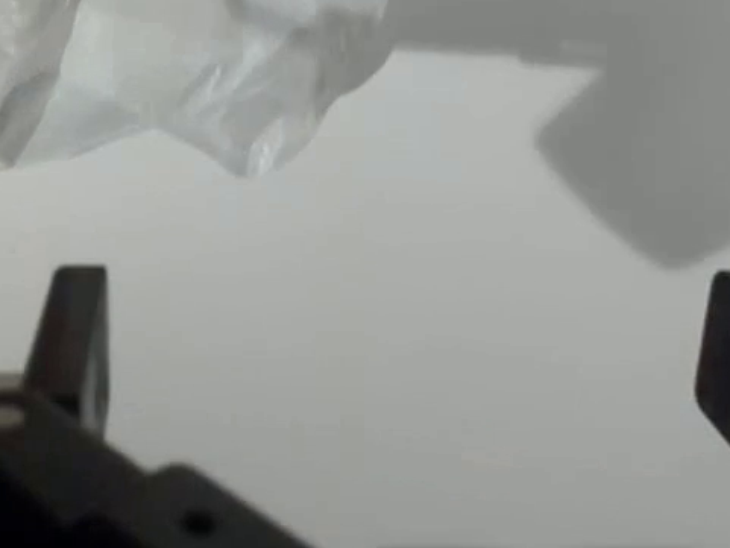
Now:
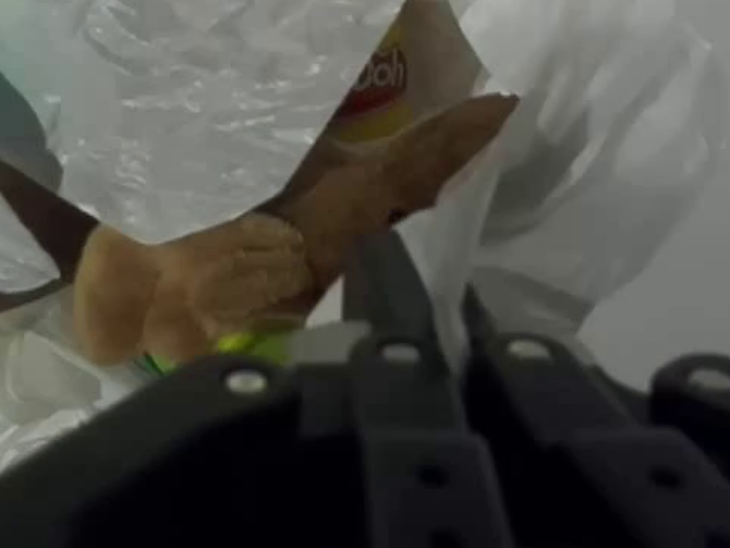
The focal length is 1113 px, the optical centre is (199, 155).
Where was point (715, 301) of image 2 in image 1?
[444, 1]
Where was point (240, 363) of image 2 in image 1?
on the gripper
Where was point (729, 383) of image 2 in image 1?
on the gripper
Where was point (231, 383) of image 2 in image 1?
on the gripper
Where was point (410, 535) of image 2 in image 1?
on the gripper
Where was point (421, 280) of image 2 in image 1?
on the gripper
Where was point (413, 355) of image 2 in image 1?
on the gripper
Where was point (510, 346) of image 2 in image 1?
on the gripper
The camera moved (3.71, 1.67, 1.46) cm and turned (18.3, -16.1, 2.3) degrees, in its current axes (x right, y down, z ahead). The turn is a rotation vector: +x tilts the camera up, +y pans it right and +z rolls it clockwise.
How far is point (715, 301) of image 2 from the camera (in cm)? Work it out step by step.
Same point in image 1: (444, 1)
Lens distortion: small
Corrected for the turn = (444, 1) rotated by (-18.3, 16.1, -2.3) degrees = (809, 347)
Shift in x = 809 - 715 = 94 px
Pixels from centre = 809 - 199 = 610 px
Depth = (focal length * move right - pixels from centre * move ahead) / shift = (1113 * 3.71 - 610 * 1.46) / 94 = (4129.23 - 890.6) / 94 = 3238.63 / 94 = 34.5 cm
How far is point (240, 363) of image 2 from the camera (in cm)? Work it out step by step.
Same point in image 1: it moves with the camera, so can't triangulate
Depth ~ 12.3 cm
